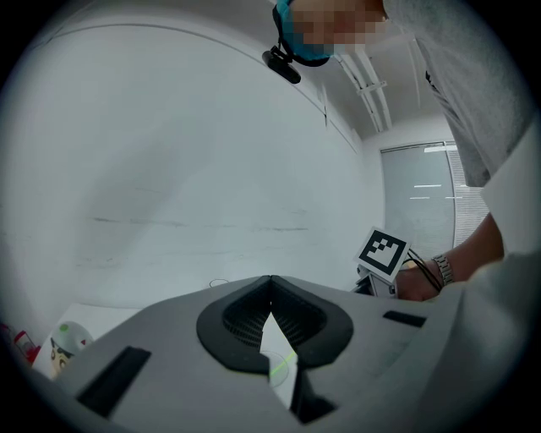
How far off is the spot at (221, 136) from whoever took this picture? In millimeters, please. The depth is 453 mm.
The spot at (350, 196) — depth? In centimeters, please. 125.3 cm, roughly.
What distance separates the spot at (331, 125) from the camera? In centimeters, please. Maybe 103.6 cm.
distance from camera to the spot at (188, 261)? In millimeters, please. It's roughly 398 mm from the lens.
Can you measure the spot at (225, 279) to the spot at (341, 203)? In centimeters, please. Around 112.2 cm, point to point.
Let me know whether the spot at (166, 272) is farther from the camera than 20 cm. Yes.
